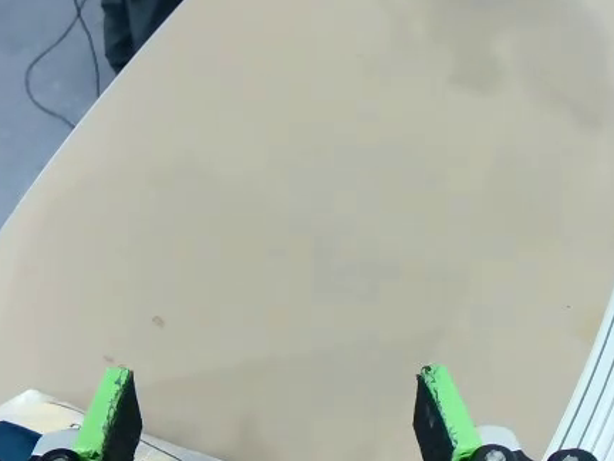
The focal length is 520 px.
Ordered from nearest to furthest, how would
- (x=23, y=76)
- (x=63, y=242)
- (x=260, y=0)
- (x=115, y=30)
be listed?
(x=63, y=242)
(x=260, y=0)
(x=115, y=30)
(x=23, y=76)

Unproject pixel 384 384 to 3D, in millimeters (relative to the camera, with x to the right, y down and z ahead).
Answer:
(74, 146, 469)

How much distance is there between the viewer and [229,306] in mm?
471

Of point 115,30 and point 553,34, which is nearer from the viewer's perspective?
point 553,34

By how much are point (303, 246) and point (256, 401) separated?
0.153 metres

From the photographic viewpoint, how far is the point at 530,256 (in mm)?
519

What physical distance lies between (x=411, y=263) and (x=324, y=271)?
0.286ft

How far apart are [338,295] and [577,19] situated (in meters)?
0.523

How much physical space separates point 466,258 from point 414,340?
10.2 cm

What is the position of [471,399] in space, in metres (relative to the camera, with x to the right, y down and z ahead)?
(0.163, 0.166, 0.474)

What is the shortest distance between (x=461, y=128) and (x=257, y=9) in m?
0.269

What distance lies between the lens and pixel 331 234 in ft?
1.640

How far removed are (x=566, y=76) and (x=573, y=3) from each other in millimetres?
144

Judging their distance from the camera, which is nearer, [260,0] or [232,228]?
[232,228]

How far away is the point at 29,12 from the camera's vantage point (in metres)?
1.483

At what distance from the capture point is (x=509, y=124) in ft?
1.828

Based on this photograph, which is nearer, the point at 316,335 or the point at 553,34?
the point at 316,335

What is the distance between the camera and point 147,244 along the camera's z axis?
1.565 ft

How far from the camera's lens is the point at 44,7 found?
1495mm

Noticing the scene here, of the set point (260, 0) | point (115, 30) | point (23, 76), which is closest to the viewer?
point (260, 0)

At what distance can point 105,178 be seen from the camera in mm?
488

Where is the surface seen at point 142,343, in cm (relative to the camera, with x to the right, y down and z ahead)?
(-15.1, 10.5, 45.3)

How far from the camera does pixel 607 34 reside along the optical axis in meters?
0.621
